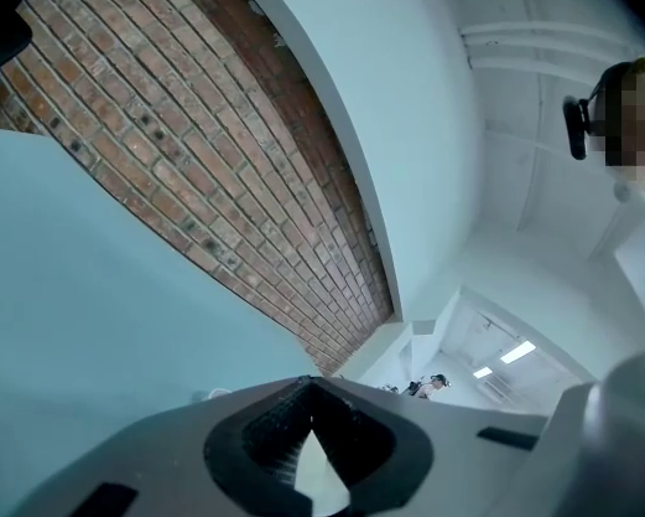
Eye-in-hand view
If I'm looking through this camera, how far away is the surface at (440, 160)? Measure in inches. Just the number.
38.5
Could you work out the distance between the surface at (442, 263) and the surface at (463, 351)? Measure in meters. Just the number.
5.282
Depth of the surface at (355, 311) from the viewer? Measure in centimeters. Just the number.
130.4
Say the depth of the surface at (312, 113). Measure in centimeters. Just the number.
61.4
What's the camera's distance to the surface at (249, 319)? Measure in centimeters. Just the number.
61.3
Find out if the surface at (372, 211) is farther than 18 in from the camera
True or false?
true
